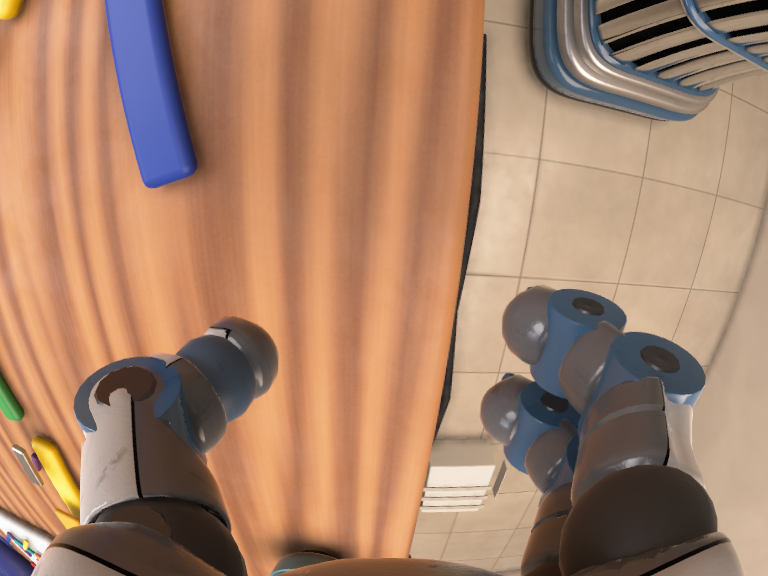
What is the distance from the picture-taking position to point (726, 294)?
103.8 cm

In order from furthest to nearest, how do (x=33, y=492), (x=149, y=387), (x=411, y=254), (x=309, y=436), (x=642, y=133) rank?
(x=642, y=133), (x=33, y=492), (x=309, y=436), (x=411, y=254), (x=149, y=387)

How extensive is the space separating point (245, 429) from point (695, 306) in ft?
4.613

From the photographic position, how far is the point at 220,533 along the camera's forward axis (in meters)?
0.052

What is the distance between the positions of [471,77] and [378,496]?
30.4 centimetres

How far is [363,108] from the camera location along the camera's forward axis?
0.573 feet

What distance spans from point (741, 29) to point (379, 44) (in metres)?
0.603

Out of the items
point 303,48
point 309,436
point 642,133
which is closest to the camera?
point 303,48

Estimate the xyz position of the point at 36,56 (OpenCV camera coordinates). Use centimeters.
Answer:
(-21.8, -14.5, 14.9)

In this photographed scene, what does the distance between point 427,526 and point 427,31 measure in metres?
1.829

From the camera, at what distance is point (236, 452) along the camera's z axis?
277 millimetres

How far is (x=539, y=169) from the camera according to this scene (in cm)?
90.0

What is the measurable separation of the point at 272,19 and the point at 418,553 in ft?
6.905

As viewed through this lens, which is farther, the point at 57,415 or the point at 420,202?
the point at 57,415

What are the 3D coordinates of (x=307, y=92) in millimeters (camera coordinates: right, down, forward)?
(-36, -93, 171)

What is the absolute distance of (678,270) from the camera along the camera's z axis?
3.298 feet

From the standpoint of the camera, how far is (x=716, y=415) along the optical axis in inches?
42.48

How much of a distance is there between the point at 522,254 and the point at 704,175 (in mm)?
647

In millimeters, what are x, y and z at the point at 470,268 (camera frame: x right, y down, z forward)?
(225, -51, 1017)

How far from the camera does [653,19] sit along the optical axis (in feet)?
1.375

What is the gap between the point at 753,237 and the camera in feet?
3.095

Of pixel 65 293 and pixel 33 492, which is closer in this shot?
pixel 65 293

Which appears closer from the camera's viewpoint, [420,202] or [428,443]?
[420,202]
